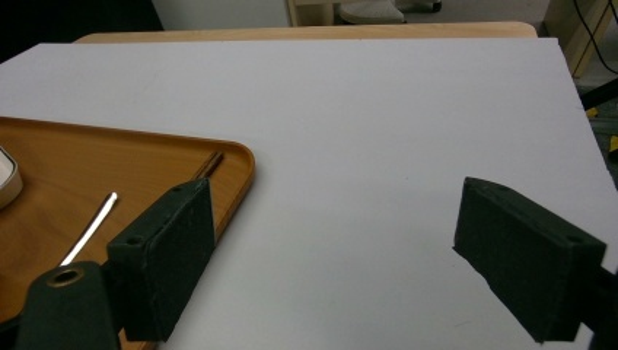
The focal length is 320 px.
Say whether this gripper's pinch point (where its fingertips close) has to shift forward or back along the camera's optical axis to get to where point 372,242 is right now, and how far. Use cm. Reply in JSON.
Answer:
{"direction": "forward", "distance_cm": 7.3}

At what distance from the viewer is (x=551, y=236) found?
66mm

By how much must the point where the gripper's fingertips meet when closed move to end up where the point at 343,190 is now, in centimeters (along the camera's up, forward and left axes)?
(-0.2, 10.5, -1.5)

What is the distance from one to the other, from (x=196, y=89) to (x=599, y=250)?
36.5cm

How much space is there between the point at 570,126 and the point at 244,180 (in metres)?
0.242

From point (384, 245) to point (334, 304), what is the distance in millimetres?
44

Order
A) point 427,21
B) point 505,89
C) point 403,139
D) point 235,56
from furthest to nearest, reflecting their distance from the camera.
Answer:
point 427,21
point 235,56
point 505,89
point 403,139

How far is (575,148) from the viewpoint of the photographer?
0.213 meters

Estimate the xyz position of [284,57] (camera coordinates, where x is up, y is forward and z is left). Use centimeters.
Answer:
(14.2, 37.9, 2.7)

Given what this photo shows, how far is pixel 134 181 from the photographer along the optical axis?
0.835ft

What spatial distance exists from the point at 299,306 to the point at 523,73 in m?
0.279

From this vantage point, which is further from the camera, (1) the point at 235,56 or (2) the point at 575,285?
(1) the point at 235,56

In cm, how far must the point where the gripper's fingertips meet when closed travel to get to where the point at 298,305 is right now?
8.2

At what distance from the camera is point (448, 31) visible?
15.68 inches

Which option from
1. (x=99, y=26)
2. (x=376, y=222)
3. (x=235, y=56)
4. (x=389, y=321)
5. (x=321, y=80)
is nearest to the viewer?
(x=389, y=321)

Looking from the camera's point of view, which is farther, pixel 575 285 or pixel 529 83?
pixel 529 83

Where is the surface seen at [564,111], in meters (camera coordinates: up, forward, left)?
(0.049, 0.239, -0.196)

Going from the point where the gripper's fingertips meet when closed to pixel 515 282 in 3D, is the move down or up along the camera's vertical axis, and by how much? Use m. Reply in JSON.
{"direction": "down", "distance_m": 0.017}

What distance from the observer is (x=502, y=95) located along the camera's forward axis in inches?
10.38

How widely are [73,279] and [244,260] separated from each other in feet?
0.438

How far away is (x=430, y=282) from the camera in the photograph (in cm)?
16.4

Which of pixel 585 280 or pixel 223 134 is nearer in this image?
pixel 585 280

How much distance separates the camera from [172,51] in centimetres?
45.1

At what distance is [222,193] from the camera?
230 millimetres

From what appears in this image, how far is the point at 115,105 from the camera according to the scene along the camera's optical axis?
0.361 metres

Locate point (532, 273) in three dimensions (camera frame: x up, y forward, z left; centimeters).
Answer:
(-2.2, 7.0, -5.1)

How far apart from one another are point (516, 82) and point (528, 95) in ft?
0.069
